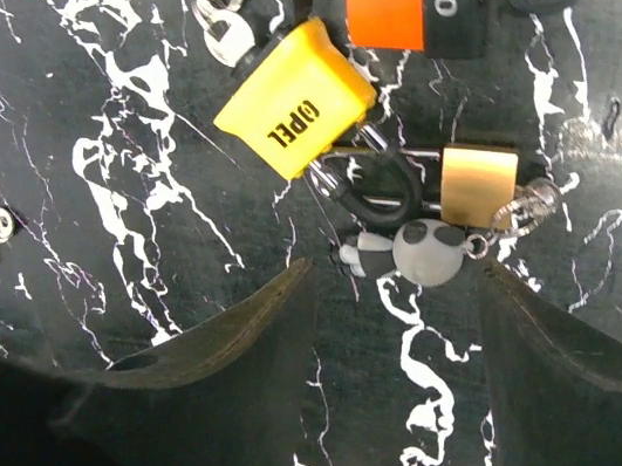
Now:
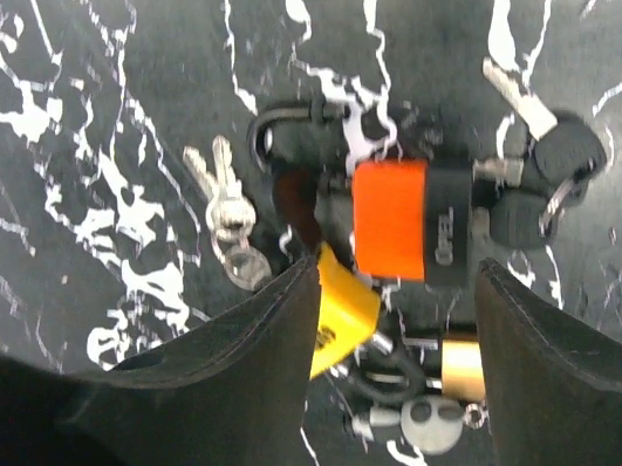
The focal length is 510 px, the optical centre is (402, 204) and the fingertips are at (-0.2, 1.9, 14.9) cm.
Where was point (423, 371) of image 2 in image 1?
[421, 188]
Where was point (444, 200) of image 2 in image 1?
out of view
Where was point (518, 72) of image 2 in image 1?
out of view
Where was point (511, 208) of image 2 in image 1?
out of view
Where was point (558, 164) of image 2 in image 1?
out of view
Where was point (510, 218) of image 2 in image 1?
out of view
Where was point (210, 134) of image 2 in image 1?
out of view
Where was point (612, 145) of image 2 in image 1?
out of view
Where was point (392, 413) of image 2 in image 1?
[384, 240]
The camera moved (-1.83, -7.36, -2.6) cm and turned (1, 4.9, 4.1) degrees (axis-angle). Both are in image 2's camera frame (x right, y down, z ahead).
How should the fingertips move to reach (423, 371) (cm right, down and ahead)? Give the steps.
Match in image 1: (421, 188)
Lens distortion: small
With the camera's turn undone = (421, 188) rotated by (-1, -4.9, -4.1) degrees = (377, 197)
Disparity in y = 197 - 371 = -174 px
Pixels from centre = 197 - 204 = -7 px
Depth = (focal length × move down - pixels from centre × move ahead) / disparity = (510 × (-7.36) - (-7) × (-2.6)) / (-174) = (-3753.6 - 18.2) / (-174) = -3771.8 / (-174) = 21.7 cm
Right of the camera = (x - centre x) × depth / focal length = (423 - 402) × 21.7 / 510 = 0.9 cm
Down from the camera = (y - centre y) × depth / focal length = (371 - 204) × 21.7 / 510 = 7.1 cm
From the fingertips = (right, down, depth) - fingertips = (0.9, 7.1, 21.7) - (-0.2, 1.9, 14.9) = (1.1, 5.2, 6.8) cm
Between the fingers? no
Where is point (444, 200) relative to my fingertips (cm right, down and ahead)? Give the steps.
Match in image 1: out of view, so can't triangulate
Estimated depth ≈ 16.8 cm
Right of the camera = (x - centre x) × depth / focal length = (444 - 402) × 16.8 / 510 = 1.4 cm
Down from the camera = (y - centre y) × depth / focal length = (200 - 204) × 16.8 / 510 = -0.1 cm
From the fingertips = (right, down, depth) - fingertips = (1.4, -0.1, 16.8) - (-0.2, 1.9, 14.9) = (1.6, -2.0, 1.9) cm
Between the fingers? no
